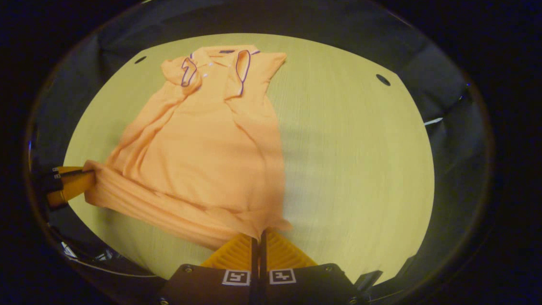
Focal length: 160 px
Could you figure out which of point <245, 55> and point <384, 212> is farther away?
Point <245, 55>.
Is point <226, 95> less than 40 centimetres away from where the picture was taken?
Yes.
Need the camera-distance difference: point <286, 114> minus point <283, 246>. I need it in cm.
13.3 centimetres.
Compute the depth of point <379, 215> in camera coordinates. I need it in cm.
18.1 centimetres.
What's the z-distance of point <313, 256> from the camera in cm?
15.9 centimetres.
